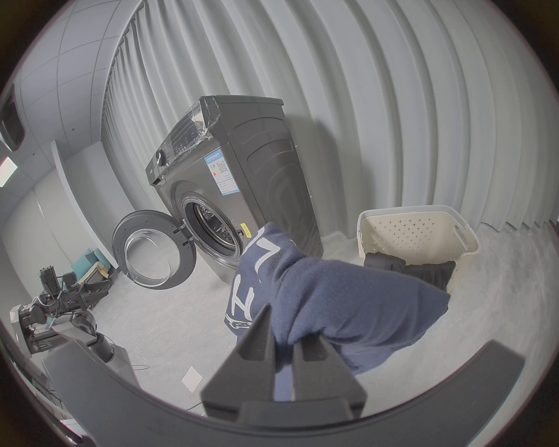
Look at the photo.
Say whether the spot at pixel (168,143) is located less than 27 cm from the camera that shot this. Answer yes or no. no
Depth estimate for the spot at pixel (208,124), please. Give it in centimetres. The camera is 27.0 cm from the spot at pixel (208,124).
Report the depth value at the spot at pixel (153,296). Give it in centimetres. The camera is 106.3 cm from the spot at pixel (153,296).
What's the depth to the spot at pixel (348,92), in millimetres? It's roughly 529 mm from the lens.
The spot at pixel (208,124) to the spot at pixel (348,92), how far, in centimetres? Close to 66.9 cm.
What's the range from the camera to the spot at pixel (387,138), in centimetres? 51.8 cm, roughly.
